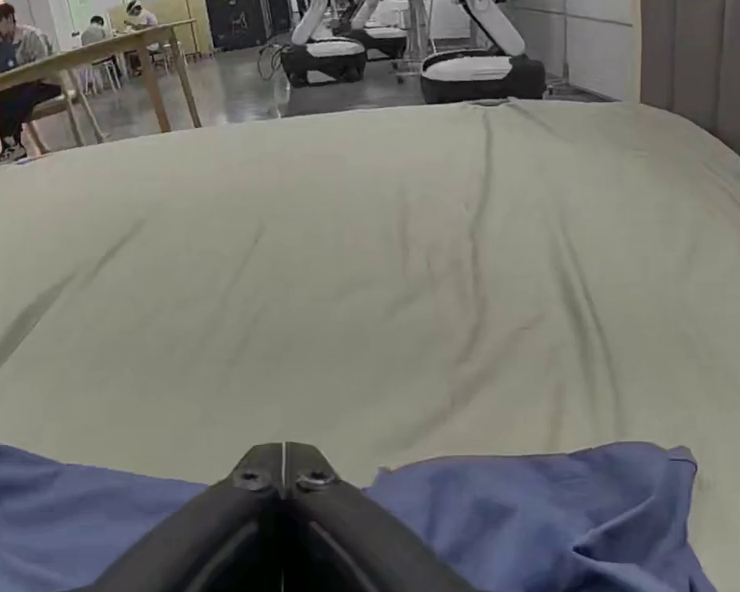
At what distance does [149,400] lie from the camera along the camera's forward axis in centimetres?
32.8

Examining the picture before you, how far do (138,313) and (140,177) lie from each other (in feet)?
1.551

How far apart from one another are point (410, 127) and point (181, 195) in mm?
480

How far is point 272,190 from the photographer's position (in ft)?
2.143

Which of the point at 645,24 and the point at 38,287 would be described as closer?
the point at 38,287

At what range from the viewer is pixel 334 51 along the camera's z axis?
10.980 ft

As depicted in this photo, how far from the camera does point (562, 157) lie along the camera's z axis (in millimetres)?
703

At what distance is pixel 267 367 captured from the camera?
0.360 metres

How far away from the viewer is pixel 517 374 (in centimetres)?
34.5

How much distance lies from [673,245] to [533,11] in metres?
3.423

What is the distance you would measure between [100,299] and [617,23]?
310.7 cm

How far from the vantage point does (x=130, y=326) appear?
403 millimetres

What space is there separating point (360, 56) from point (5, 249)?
11.570 ft

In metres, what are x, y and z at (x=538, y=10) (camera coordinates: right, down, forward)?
(1.392, -2.124, 2.920)

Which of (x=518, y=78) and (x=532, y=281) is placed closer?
(x=532, y=281)

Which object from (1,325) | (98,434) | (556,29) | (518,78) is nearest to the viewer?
(98,434)

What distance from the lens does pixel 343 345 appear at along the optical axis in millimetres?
380

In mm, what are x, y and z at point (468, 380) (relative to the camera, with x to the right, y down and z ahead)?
(77, 65, 344)

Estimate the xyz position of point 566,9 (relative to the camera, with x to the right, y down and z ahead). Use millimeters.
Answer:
(1482, -1945, 2630)

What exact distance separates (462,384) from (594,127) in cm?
75.8

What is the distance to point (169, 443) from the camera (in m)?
0.295

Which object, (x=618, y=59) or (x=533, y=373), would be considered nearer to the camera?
(x=533, y=373)

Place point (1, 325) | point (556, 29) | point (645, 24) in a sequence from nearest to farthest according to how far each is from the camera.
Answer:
point (1, 325) → point (645, 24) → point (556, 29)
